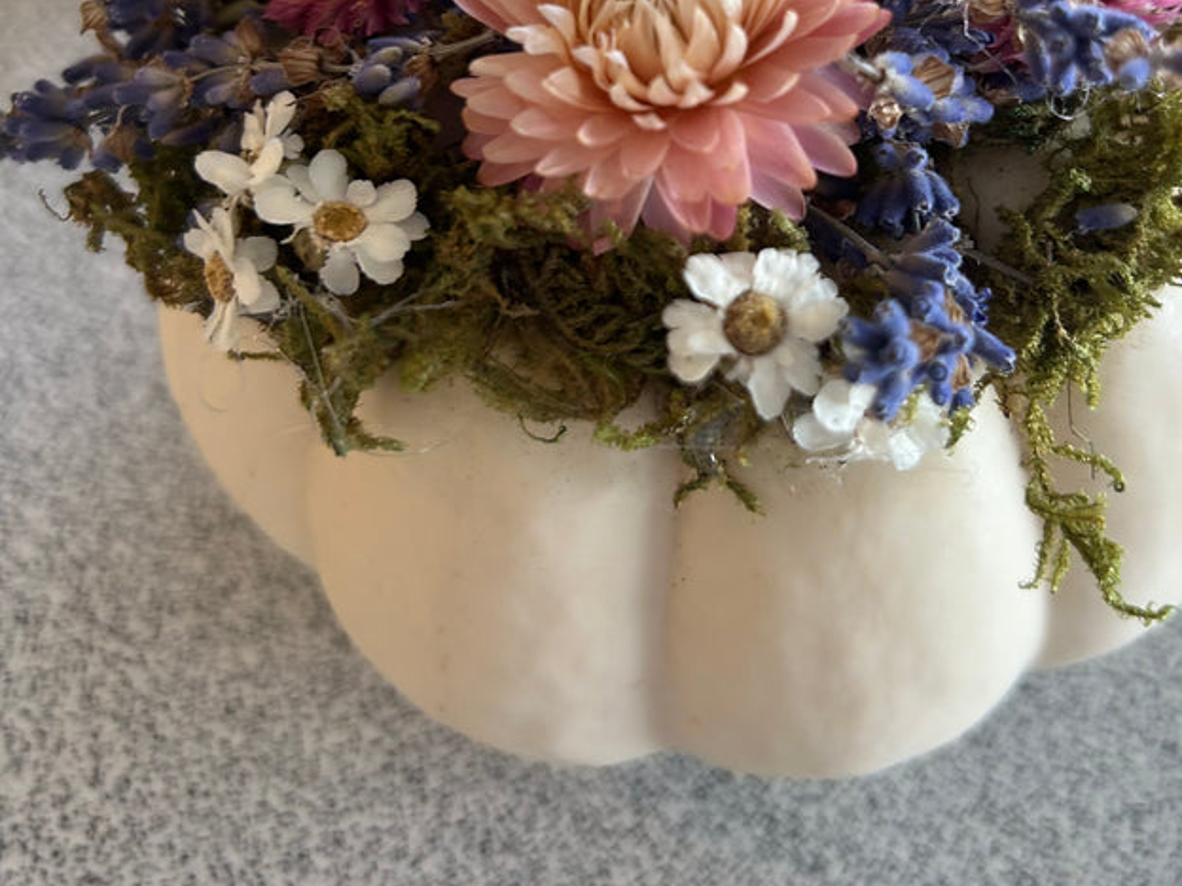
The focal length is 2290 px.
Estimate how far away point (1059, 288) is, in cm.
19.8
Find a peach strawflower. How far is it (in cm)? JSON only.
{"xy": [667, 35], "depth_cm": 17.5}
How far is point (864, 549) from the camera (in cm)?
20.6
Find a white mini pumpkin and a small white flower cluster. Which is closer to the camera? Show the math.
White mini pumpkin: pixel (720, 582), depth ≈ 21.0 cm
Small white flower cluster: pixel (787, 353), depth ≈ 18.2 cm
Comparison: 18.2 < 21.0
Answer: small white flower cluster
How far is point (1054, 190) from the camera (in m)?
0.20
